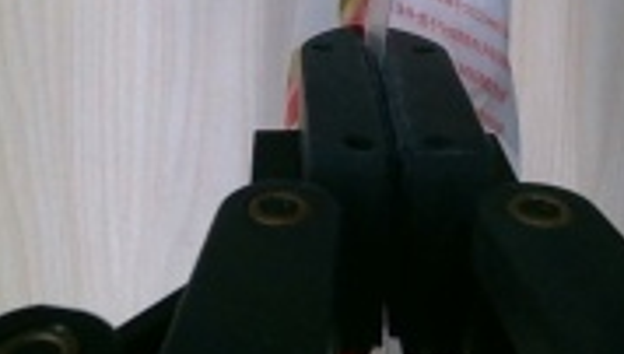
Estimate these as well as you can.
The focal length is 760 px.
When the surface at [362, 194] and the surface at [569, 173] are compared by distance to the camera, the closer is the surface at [362, 194].
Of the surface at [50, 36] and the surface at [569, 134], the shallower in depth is the surface at [569, 134].
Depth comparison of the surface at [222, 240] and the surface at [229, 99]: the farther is the surface at [229, 99].
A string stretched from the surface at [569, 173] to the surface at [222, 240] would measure twenty-nine centimetres.
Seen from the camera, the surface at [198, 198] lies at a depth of thirty-eight centimetres.
